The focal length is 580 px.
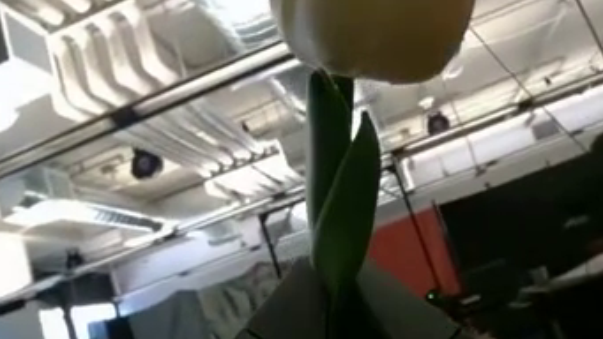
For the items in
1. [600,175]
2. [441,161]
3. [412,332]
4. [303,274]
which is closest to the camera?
[412,332]

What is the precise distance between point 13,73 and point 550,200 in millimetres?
2607

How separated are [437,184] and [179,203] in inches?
78.73

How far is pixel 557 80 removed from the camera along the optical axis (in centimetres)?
449.8

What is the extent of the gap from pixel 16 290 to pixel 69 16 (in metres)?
2.232

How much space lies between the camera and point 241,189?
463.7cm

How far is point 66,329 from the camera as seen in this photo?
402.3 cm

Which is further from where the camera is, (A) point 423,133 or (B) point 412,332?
(A) point 423,133

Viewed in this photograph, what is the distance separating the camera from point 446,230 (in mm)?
3248

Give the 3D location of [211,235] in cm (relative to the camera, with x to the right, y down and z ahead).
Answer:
(-73.4, 53.9, 463.1)

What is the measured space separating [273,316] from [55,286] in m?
4.557

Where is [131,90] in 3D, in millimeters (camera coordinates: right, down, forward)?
(-845, -389, 2851)

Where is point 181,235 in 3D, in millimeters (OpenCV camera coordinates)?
(-973, 537, 4608)

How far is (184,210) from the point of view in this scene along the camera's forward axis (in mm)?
4532

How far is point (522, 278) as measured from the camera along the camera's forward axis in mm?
2892

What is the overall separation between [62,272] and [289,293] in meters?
4.563

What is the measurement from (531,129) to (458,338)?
15.345ft

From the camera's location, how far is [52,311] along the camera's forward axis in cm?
406.7

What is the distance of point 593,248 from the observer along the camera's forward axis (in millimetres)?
2775

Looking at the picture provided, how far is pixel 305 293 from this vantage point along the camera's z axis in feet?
0.281

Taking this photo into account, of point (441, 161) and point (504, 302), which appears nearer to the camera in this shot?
point (504, 302)

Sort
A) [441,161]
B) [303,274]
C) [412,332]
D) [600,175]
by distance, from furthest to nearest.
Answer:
[441,161] > [600,175] > [303,274] > [412,332]
